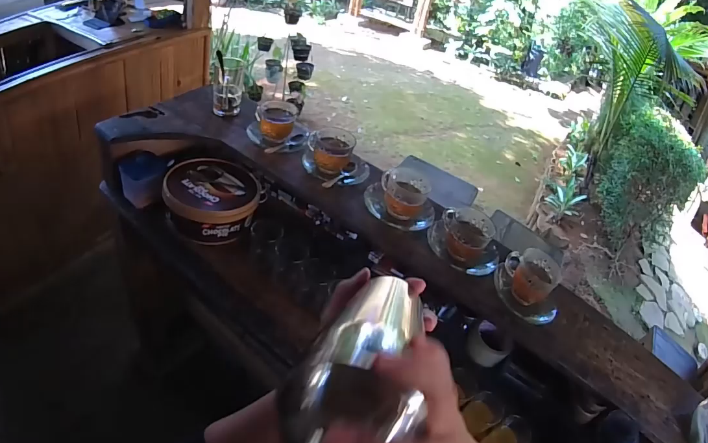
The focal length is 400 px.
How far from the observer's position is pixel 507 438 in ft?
1.84

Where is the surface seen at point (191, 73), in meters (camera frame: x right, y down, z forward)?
(-0.688, -0.649, 1.546)

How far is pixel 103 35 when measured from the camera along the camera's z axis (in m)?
1.31

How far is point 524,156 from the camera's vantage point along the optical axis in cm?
481.2

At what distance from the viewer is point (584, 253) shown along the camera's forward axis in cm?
275.1

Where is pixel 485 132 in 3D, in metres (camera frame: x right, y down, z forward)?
(1.780, -1.177, 5.054)

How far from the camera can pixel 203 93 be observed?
3.239ft

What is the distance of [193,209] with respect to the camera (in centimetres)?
72.5

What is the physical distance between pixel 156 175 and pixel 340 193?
37.5 cm

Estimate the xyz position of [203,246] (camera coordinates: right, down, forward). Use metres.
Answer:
(-0.292, 0.049, 0.740)

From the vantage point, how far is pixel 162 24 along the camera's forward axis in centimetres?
144.6

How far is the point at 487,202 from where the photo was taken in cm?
360.2

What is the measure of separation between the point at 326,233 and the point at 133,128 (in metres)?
0.49

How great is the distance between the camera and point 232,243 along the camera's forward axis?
758 millimetres
